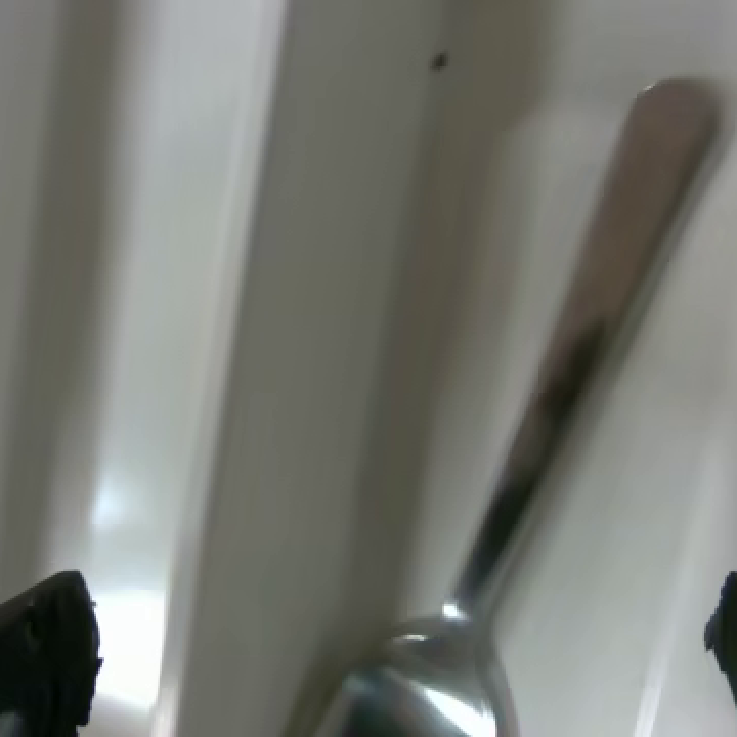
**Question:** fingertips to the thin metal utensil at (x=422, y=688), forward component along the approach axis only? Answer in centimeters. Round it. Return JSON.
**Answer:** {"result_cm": 4}

